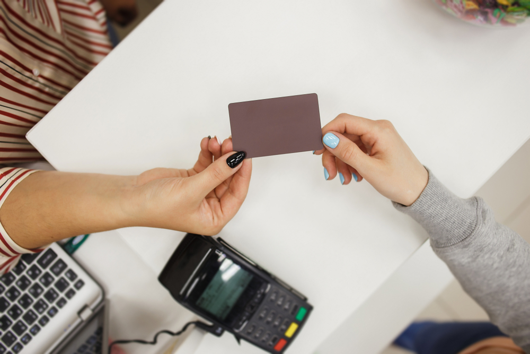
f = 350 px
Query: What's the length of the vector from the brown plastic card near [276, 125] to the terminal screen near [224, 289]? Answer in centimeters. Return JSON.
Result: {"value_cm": 17.8}
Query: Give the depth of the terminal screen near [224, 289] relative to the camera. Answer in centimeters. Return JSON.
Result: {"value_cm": 36.4}
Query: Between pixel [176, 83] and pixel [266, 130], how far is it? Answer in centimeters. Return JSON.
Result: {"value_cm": 12.0}
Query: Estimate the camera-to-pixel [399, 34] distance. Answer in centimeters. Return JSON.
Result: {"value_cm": 37.4}
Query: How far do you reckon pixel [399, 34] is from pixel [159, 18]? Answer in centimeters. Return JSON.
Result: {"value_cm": 26.1}
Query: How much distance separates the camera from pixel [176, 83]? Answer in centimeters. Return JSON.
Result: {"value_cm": 37.6}
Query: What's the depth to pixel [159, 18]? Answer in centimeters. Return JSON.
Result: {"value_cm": 37.7}
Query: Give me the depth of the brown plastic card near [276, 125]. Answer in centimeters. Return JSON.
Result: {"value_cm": 33.4}
